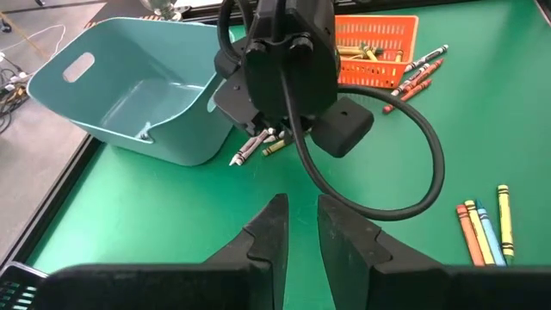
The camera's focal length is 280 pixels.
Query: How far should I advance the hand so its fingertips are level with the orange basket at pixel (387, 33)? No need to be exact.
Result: 39 cm forward.
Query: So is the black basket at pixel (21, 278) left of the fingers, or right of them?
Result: Left, I think.
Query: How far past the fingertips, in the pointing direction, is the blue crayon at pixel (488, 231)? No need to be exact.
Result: Approx. 14 cm.
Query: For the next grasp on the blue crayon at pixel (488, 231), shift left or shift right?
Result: Right, no doubt.
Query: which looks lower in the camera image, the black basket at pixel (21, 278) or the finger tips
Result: In the camera image, the black basket at pixel (21, 278) appears lower than the finger tips.
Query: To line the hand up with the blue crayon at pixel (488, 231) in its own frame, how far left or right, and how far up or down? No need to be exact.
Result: Aligning the claw with the blue crayon at pixel (488, 231) in the end effector's frame takes 20 cm to the right and 11 cm down.
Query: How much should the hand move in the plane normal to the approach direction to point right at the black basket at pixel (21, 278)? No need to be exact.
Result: In the gripper's own frame, pointing the fingers straight at the black basket at pixel (21, 278) calls for a shift of 30 cm to the left and 18 cm down.
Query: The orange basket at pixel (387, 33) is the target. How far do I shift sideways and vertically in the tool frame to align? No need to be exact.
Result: Go 16 cm to the right and 9 cm up.
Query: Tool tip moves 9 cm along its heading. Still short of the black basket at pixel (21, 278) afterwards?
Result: Yes.
